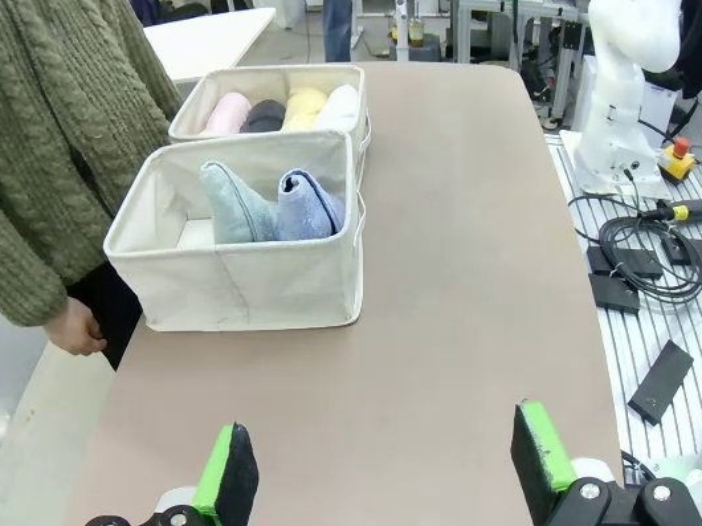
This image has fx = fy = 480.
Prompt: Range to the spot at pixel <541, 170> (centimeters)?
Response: 76.7

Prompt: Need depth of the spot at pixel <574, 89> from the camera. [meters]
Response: 2.498

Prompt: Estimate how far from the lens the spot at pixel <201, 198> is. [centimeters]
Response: 70.5

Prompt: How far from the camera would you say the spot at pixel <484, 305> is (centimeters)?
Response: 58.4

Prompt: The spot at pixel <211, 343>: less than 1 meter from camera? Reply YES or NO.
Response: YES

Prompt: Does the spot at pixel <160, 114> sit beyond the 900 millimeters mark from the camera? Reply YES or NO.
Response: NO

